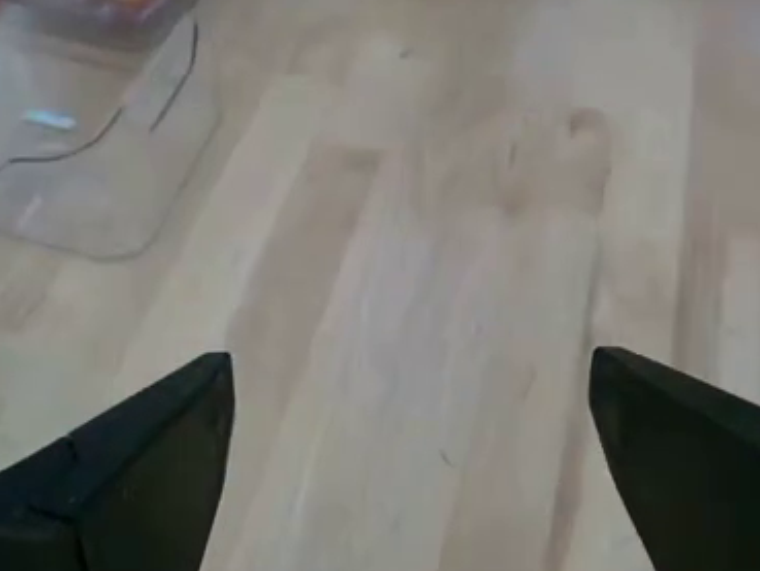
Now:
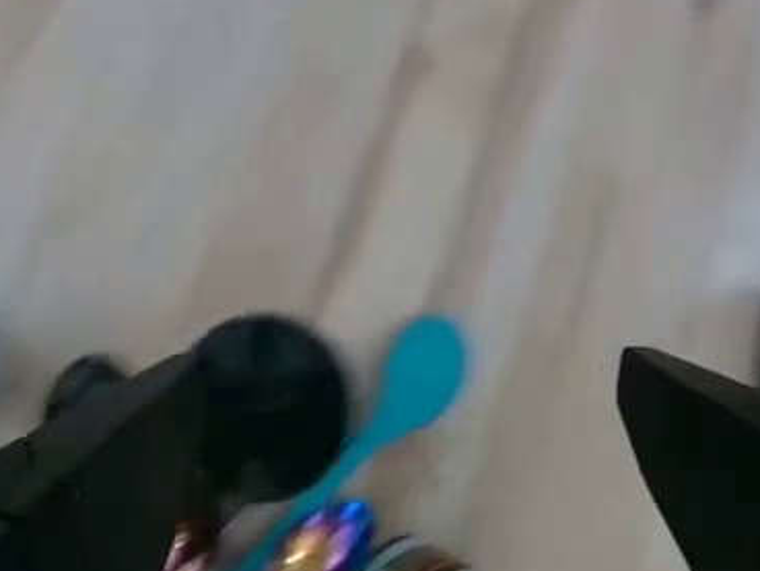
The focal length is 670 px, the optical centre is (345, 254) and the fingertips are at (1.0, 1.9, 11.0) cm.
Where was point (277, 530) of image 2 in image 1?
out of view
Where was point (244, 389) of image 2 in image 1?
out of view
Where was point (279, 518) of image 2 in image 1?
out of view
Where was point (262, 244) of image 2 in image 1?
[492, 521]
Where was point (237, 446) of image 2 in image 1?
out of view
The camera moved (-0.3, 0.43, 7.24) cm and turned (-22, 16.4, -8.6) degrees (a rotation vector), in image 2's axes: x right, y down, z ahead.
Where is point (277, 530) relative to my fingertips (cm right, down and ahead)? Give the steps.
Match in image 1: out of view, so can't triangulate
Depth by eye ~ 25.3 cm
Right of the camera = (x - centre x) * depth / focal length = (277 - 345) * 25.3 / 670 = -2.6 cm
Down from the camera = (y - centre y) * depth / focal length = (530 - 254) * 25.3 / 670 = 10.4 cm
Offset = (right, down, depth) - fingertips = (-2.6, 10.4, 25.3) - (1.0, 1.9, 11.0) = (-3.6, 8.5, 14.3) cm
Between the fingers? no
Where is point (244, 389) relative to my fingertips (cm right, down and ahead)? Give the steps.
Match in image 1: out of view, so can't triangulate
Depth by eye ~ 16.1 cm
Right of the camera = (x - centre x) * depth / focal length = (244 - 345) * 16.1 / 670 = -2.4 cm
Down from the camera = (y - centre y) * depth / focal length = (389 - 254) * 16.1 / 670 = 3.2 cm
Offset = (right, down, depth) - fingertips = (-2.4, 3.2, 16.1) - (1.0, 1.9, 11.0) = (-3.4, 1.3, 5.1) cm
Between the fingers? no
